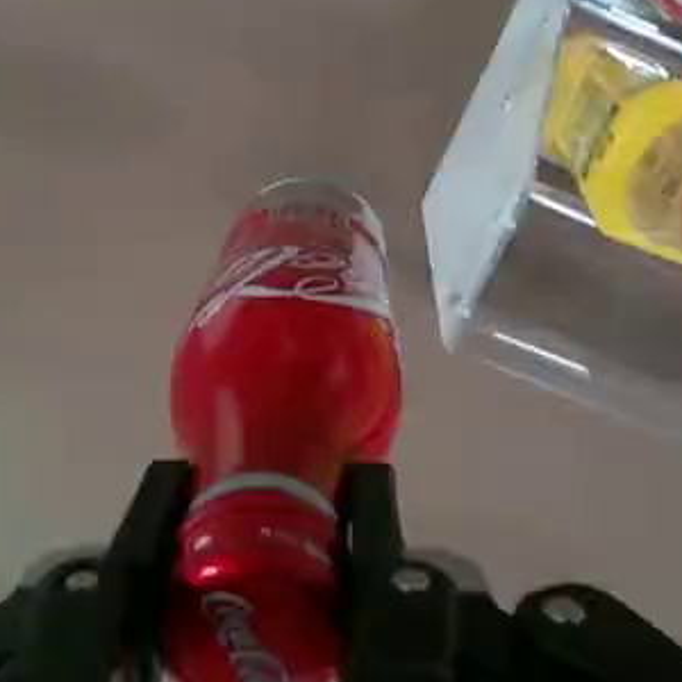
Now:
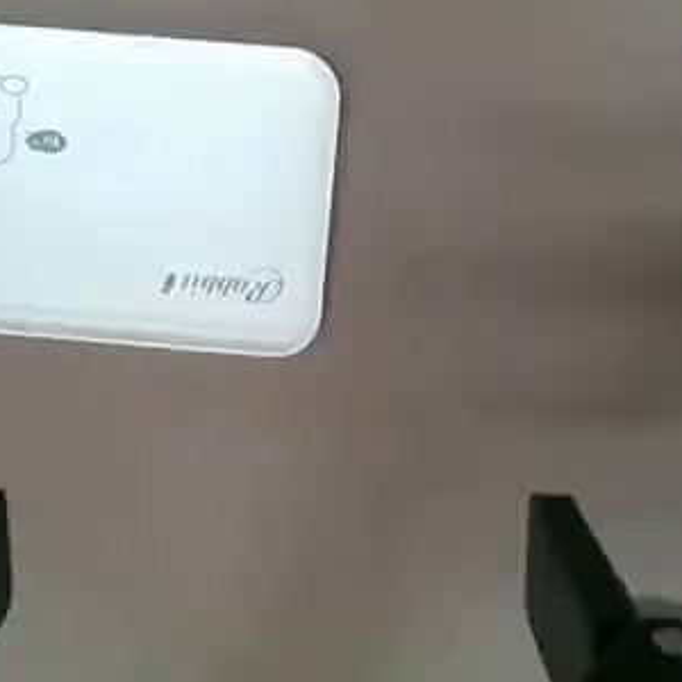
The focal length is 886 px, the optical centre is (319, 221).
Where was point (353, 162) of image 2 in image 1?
out of view
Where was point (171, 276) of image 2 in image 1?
out of view
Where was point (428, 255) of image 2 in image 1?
out of view
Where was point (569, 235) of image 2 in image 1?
out of view
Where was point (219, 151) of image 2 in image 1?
out of view
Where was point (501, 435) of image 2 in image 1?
[94, 186]
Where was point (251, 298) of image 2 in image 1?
out of view
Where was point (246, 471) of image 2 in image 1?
out of view
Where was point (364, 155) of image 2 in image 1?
out of view
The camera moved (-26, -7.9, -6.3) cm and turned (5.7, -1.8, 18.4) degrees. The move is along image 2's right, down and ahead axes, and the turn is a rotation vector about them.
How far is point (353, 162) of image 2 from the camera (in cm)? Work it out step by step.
In image 1: out of view, so can't triangulate
Depth by eye ~ 61.7 cm
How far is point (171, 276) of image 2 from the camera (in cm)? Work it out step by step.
In image 1: out of view, so can't triangulate
Depth by eye ~ 63.6 cm
